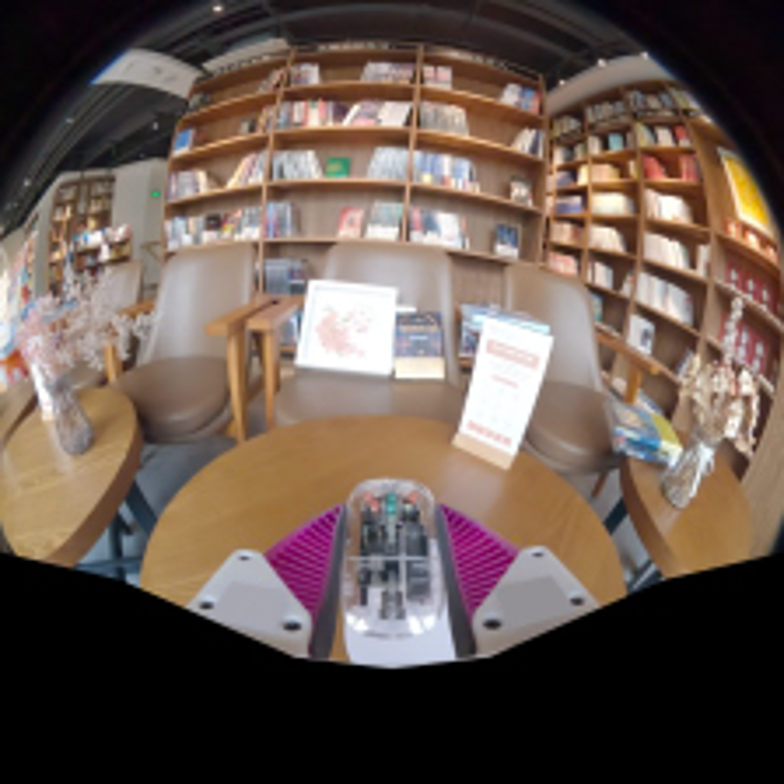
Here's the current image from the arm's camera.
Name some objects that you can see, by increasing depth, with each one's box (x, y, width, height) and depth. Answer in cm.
1. round wooden side table: [140, 416, 486, 190], 38.4 cm
2. white sign stand: [452, 318, 101, 151], 42.1 cm
3. brown leather chair: [504, 266, 116, 214], 76.5 cm
4. brown leather chair: [116, 245, 143, 199], 76.5 cm
5. white framed picture: [294, 280, 105, 94], 95.3 cm
6. book: [396, 312, 48, 66], 96.4 cm
7. brown leather chair: [248, 242, 218, 185], 100.9 cm
8. book: [326, 158, 24, 20], 159.3 cm
9. book: [494, 224, 28, 35], 177.1 cm
10. book: [336, 206, 28, 32], 181.3 cm

